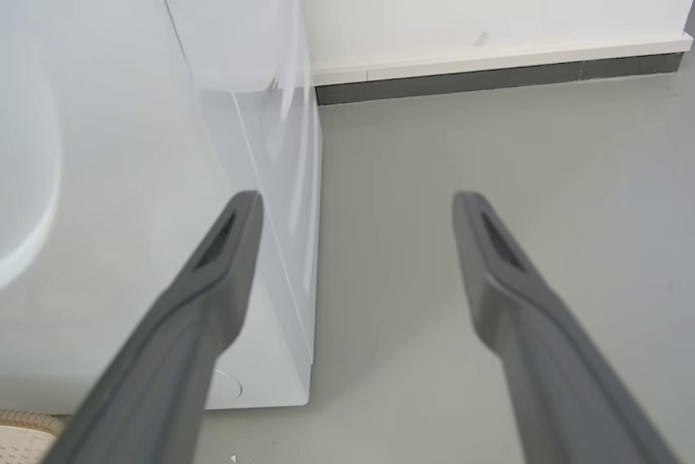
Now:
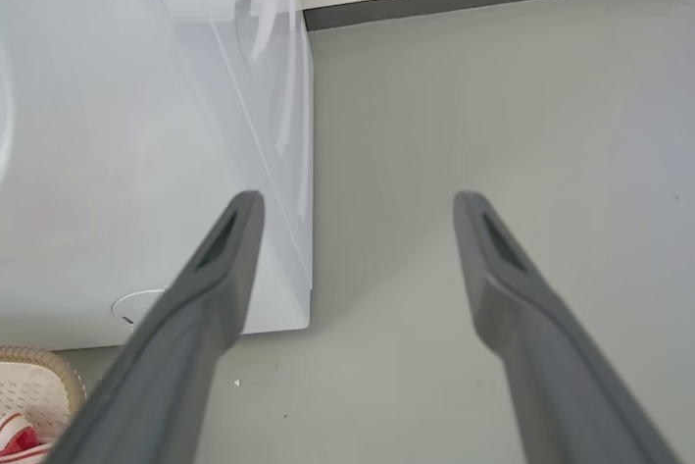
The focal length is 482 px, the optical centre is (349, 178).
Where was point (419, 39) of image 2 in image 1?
[424, 119]
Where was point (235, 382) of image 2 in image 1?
[232, 457]
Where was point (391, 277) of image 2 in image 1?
[391, 354]
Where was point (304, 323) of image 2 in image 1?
[303, 399]
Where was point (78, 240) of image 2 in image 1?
[98, 311]
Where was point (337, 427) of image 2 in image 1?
out of view
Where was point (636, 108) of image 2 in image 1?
[631, 195]
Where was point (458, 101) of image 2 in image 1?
[460, 181]
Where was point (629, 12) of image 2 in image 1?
[623, 102]
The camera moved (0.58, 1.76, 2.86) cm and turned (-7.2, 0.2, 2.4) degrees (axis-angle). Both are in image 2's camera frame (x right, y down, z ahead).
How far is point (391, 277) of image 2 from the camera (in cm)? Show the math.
Same point in image 1: (391, 354)
Lens distortion: small
Without the rotation = (391, 354) rotated by (7.2, -0.2, -2.4) degrees = (394, 286)
Disparity in y = 286 - 277 = 9 px, too small to triangulate
Estimated depth: about 55.3 cm
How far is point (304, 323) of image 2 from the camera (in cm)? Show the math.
Same point in image 1: (303, 399)
Lens distortion: small
Without the rotation = (303, 399) rotated by (7.2, -0.2, -2.4) degrees = (311, 331)
Disparity in y = 331 - 323 = 8 px, too small to triangulate
Estimated depth: about 48.2 cm
